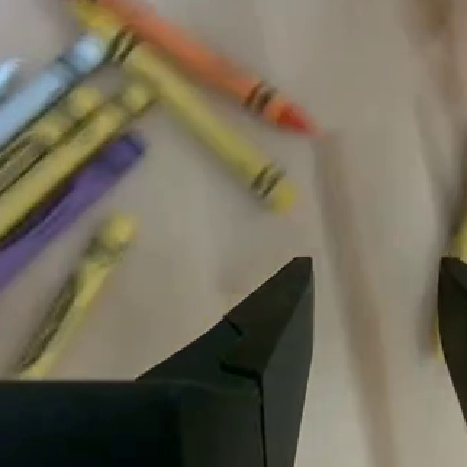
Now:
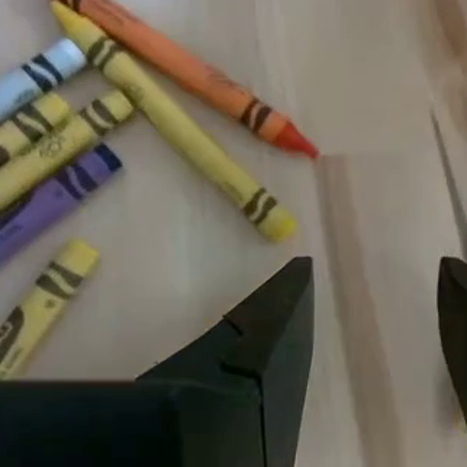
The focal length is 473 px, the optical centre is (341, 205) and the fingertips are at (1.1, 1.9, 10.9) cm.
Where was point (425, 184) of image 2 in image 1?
[408, 155]
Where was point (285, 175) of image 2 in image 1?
[286, 152]
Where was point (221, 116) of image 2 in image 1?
[227, 100]
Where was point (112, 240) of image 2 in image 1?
[145, 213]
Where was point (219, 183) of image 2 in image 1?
[229, 162]
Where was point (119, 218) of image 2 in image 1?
[148, 193]
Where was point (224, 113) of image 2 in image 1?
[230, 97]
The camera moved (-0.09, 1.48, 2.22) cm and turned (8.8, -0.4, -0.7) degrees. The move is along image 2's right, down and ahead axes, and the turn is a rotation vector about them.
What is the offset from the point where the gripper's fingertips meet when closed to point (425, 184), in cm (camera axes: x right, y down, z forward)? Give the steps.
Match in image 1: (408, 155)
Lens distortion: small
Without the rotation = (408, 155) rotated by (-8.8, 0.4, 0.7) degrees = (411, 229)
Shift in y = 229 - 184 = 45 px
Pixels from centre = 229 - 205 = 24 px
Depth = (focal length · move down - pixels from centre · move ahead) / shift = (473 · 1.48 - 24 · 2.22) / 45 = (700.04 - 53.28) / 45 = 646.76 / 45 = 14.4 cm
Right of the camera = (x - centre x) · depth / focal length = (425 - 341) · 14.4 / 473 = 2.6 cm
Down from the camera = (y - centre y) · depth / focal length = (184 - 205) · 14.4 / 473 = -0.6 cm
From the fingertips = (right, down, depth) - fingertips = (2.6, -0.6, 14.4) - (1.1, 1.9, 10.9) = (1.5, -2.5, 3.5) cm
Would closing now pinch that exact spot? no
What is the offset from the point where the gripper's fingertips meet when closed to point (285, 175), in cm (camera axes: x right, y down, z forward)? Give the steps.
Match in image 1: (286, 152)
Lens distortion: small
Without the rotation = (286, 152) rotated by (-8.8, 0.4, 0.7) degrees = (290, 224)
Shift in y = 224 - 175 = 49 px
Pixels from centre = 224 - 205 = 19 px
Depth = (focal length · move down - pixels from centre · move ahead) / shift = (473 · 1.48 - 19 · 2.22) / 49 = (700.04 - 42.18) / 49 = 657.86 / 49 = 13.4 cm
Right of the camera = (x - centre x) · depth / focal length = (285 - 341) · 13.4 / 473 = -1.6 cm
Down from the camera = (y - centre y) · depth / focal length = (175 - 205) · 13.4 / 473 = -0.8 cm
From the fingertips = (right, down, depth) - fingertips = (-1.6, -0.8, 13.4) - (1.1, 1.9, 10.9) = (-2.7, -2.7, 2.5) cm
Would closing now pinch that exact spot? no
